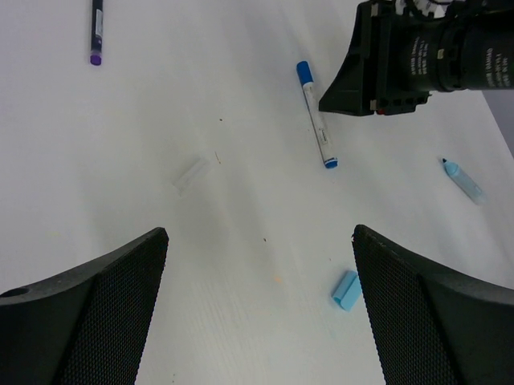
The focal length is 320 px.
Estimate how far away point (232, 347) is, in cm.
28.3
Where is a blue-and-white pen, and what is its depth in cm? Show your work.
Location: (302, 68)
Edges: (300, 61), (332, 167)
Span in pixels = √((332 − 300)² + (167 − 61)²) = 111 px
Actual span ≈ 14.5 cm
Distance = focal length × actual span ÷ span in pixels = 320 × 14.5 ÷ 111 = 41.8 cm
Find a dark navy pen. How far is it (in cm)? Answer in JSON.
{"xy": [97, 23], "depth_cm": 30.3}
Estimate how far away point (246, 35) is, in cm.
39.1
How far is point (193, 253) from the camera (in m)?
0.291
